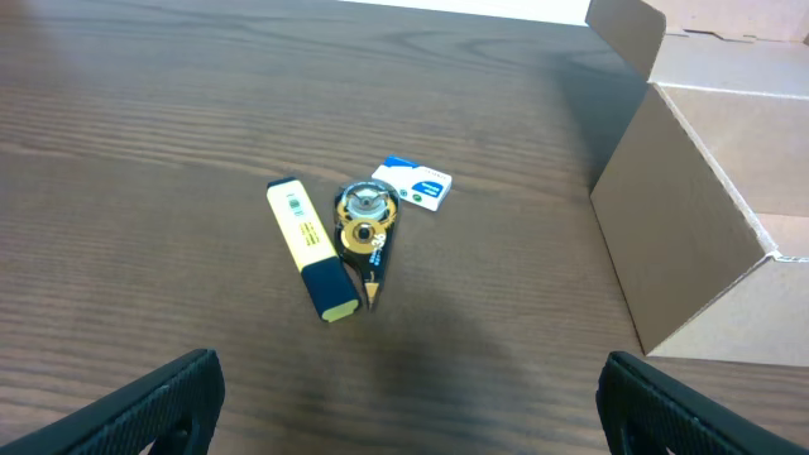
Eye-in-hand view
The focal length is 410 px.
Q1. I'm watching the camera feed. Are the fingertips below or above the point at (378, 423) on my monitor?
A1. above

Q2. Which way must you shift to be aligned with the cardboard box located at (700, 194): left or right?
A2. right

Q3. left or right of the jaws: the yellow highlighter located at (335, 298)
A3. left

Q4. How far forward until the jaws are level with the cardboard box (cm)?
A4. 11.6

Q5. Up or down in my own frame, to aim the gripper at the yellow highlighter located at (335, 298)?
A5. down

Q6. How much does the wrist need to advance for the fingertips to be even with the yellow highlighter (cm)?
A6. 12.0

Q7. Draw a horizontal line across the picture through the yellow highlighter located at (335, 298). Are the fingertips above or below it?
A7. below

